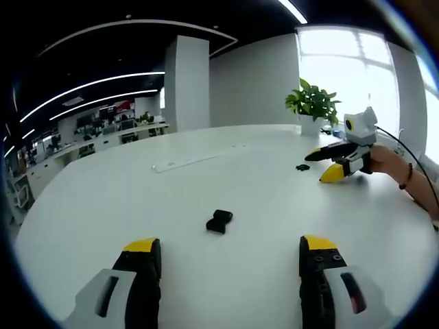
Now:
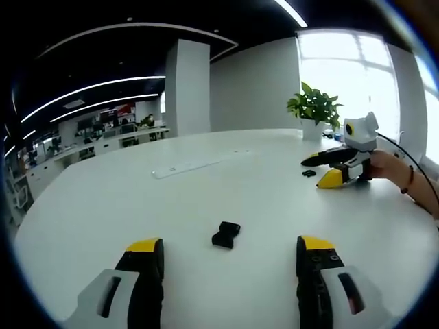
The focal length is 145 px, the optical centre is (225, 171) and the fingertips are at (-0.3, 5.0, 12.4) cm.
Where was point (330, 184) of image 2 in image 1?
[332, 178]
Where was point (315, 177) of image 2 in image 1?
[312, 172]
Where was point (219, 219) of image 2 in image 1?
[214, 209]
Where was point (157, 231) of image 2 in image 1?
[155, 229]
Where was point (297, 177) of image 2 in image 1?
[294, 172]
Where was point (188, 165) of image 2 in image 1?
[188, 160]
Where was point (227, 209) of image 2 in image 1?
[225, 203]
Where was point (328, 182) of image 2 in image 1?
[329, 177]
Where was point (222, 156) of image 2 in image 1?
[221, 151]
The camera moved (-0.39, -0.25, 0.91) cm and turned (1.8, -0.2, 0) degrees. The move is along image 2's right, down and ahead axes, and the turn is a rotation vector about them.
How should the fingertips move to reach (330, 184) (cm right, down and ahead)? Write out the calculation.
In image 1: (332, 178)
Lens distortion: too large to triangulate
Estimated depth: about 19.3 cm
Right of the camera: about 17.4 cm
Down from the camera: about 2.1 cm
Offset = (right, down, depth) - fingertips = (17.4, 2.1, 19.3) - (-0.3, 5.0, 12.4) = (17.7, -2.9, 6.9) cm
Between the fingers? no
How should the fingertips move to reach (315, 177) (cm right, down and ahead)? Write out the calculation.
In image 1: (312, 172)
Lens distortion: too large to triangulate
Estimated depth: about 24.3 cm
Right of the camera: about 17.6 cm
Down from the camera: about 1.3 cm
Offset = (right, down, depth) - fingertips = (17.6, 1.3, 24.3) - (-0.3, 5.0, 12.4) = (17.9, -3.7, 11.9) cm
Between the fingers? no
